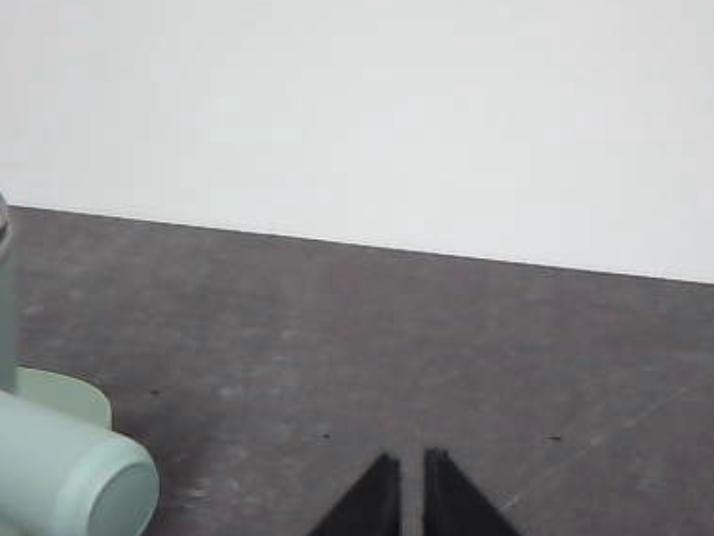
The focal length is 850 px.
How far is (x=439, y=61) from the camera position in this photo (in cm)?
68.8

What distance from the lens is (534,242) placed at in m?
0.733

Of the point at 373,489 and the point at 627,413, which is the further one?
the point at 627,413

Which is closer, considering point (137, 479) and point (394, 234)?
point (137, 479)

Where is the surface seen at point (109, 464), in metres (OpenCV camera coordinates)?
(-0.060, 0.048, 0.213)

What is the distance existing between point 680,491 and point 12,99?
2.024 feet

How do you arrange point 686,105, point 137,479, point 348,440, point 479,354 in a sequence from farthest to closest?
point 686,105
point 479,354
point 348,440
point 137,479

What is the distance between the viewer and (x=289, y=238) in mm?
759

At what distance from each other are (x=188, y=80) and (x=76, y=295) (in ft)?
0.713

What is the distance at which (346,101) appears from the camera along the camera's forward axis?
0.712m

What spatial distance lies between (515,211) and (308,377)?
0.289 m

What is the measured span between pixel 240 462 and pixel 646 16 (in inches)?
18.19

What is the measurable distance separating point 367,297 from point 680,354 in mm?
228

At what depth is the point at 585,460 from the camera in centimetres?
44.9

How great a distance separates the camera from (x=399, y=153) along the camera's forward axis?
722 millimetres

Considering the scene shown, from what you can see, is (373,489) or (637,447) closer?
(373,489)

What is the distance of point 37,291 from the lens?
24.01 inches

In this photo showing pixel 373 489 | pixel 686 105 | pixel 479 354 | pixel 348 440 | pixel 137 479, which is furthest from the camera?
pixel 686 105

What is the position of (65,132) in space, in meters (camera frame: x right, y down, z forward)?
(-0.250, -0.117, 0.757)

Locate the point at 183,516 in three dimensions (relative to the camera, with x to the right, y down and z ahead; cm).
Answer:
(-7.7, 11.1, 38.7)

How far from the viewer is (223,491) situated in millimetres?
406

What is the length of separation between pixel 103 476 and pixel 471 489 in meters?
0.130

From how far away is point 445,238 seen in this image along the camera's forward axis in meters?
0.744
